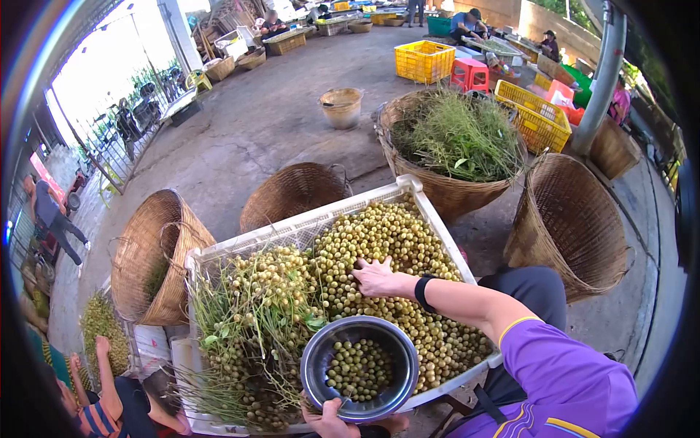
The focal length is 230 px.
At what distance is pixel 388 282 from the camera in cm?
45.4

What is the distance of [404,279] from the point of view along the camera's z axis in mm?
432

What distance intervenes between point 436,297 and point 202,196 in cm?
158.1

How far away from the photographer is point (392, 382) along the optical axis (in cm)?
31.7

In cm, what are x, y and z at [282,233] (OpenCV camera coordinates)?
(-20.5, 5.0, 65.9)

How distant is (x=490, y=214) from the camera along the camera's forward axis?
94.3 cm

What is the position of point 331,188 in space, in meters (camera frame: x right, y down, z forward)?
(-0.089, -0.133, 1.031)

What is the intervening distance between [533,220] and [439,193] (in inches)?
12.81

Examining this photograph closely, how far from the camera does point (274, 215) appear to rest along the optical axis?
105.4 centimetres

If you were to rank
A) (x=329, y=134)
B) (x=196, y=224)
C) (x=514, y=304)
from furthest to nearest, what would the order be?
(x=329, y=134) > (x=196, y=224) > (x=514, y=304)

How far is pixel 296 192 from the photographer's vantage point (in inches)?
44.51

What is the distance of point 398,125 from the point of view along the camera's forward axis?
929 millimetres

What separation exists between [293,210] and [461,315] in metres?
0.92

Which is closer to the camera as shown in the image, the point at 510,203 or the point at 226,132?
the point at 510,203

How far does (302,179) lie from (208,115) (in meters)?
1.97

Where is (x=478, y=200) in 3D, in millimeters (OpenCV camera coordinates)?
(423, -55, 656)

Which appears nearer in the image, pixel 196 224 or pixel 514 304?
pixel 514 304

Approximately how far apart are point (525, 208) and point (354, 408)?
0.72 metres

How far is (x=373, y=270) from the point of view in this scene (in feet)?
1.67

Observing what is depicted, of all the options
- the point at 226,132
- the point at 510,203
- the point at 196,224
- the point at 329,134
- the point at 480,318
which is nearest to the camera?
the point at 480,318

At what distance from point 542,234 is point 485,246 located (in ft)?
1.35

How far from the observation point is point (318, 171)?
40.45 inches
